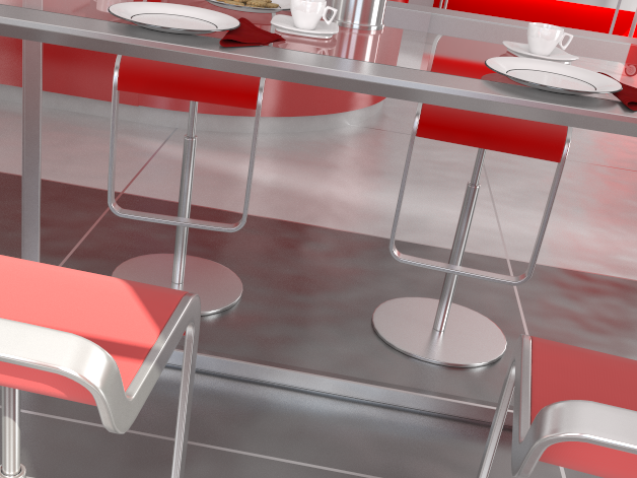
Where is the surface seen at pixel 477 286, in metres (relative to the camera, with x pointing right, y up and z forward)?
(0.55, -0.17, 3.17)

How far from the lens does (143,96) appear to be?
426 centimetres

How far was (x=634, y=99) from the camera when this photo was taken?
4.68 feet

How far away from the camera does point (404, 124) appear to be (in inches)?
197

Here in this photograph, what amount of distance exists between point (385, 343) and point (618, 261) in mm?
1340

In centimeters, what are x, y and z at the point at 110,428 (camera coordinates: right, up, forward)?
(-21, -19, 89)

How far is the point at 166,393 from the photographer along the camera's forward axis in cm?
227

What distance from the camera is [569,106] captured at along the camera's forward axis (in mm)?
1346

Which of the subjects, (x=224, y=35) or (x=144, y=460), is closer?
(x=224, y=35)

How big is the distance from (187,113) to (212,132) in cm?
15

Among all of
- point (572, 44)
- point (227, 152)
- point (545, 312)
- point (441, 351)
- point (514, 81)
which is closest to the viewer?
point (514, 81)

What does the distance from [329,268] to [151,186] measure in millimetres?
904

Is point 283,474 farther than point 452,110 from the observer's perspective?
No

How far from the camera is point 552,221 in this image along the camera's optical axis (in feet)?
12.8

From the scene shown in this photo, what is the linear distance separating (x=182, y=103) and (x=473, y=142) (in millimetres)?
2192

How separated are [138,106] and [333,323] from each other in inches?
79.3

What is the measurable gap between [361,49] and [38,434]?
1.17 m

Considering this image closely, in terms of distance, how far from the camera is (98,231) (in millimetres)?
3112

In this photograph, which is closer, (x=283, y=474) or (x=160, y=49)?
(x=160, y=49)

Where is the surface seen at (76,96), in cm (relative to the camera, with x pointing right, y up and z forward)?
(-117, 68, 432)

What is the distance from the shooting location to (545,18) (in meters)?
8.15

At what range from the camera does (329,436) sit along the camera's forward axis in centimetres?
220

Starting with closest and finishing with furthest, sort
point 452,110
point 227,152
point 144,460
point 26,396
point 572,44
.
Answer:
1. point 572,44
2. point 144,460
3. point 26,396
4. point 452,110
5. point 227,152
